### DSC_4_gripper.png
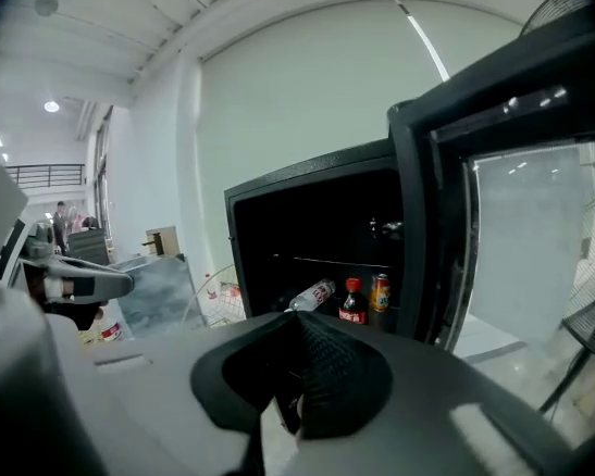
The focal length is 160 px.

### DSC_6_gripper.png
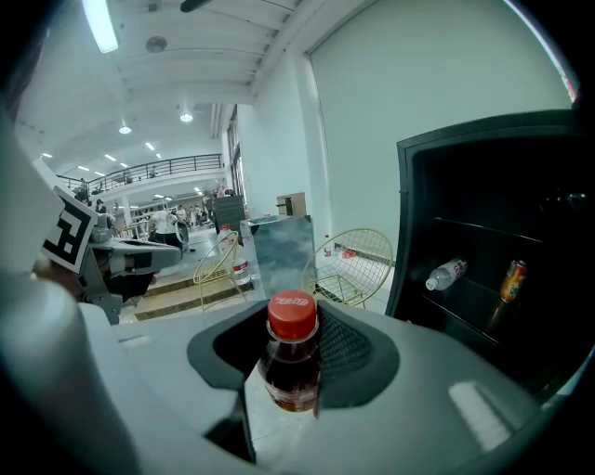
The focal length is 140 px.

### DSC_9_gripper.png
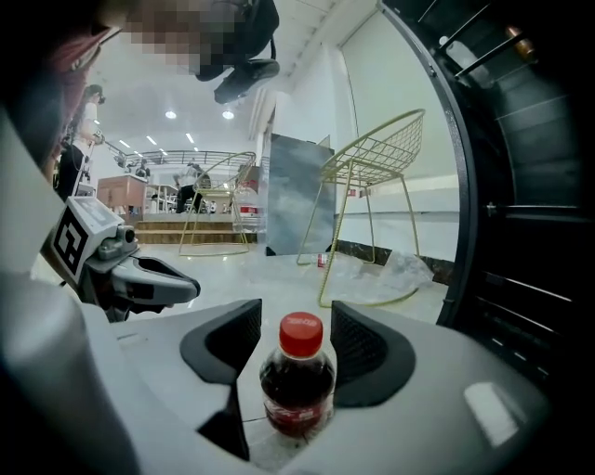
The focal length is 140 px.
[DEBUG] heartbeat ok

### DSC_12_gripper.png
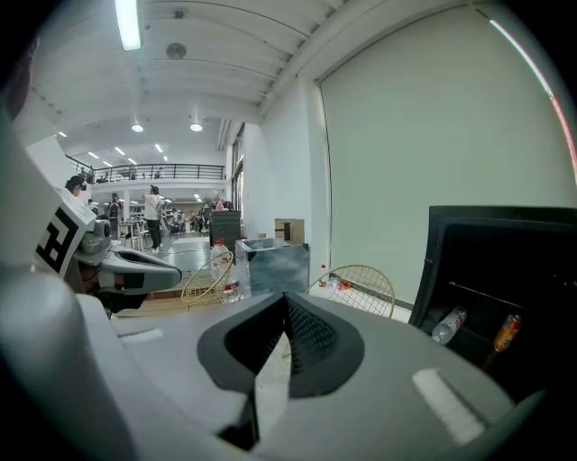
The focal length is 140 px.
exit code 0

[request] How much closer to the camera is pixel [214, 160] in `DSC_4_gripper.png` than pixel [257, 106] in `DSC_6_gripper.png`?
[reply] 0.597 m
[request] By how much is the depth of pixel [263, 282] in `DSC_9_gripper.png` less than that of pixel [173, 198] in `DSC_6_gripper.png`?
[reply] 4.685 m
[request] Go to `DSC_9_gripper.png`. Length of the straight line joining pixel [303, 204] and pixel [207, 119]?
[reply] 7.519 m
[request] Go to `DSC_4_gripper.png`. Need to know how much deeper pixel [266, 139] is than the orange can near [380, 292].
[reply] 0.499 m
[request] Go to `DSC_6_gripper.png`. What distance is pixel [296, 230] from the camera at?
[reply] 1.123 m
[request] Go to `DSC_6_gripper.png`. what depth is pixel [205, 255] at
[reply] 2.002 m
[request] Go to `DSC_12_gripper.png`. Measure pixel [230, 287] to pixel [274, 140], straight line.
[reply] 1.839 m
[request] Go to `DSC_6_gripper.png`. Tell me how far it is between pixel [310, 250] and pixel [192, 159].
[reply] 7.313 m
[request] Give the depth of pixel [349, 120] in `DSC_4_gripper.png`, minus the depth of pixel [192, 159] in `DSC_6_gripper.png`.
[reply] -4.552 m
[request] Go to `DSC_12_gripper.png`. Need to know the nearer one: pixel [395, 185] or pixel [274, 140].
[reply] pixel [395, 185]
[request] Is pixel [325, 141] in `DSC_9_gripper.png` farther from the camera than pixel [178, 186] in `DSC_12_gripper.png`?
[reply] no
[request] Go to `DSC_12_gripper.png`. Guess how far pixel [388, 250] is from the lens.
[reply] 0.786 m
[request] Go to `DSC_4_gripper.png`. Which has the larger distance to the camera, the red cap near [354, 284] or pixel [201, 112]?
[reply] pixel [201, 112]
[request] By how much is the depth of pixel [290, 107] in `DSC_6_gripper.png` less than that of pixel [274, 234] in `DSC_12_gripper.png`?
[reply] 0.653 m
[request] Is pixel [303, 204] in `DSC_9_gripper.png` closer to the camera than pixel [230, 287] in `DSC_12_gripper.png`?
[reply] yes
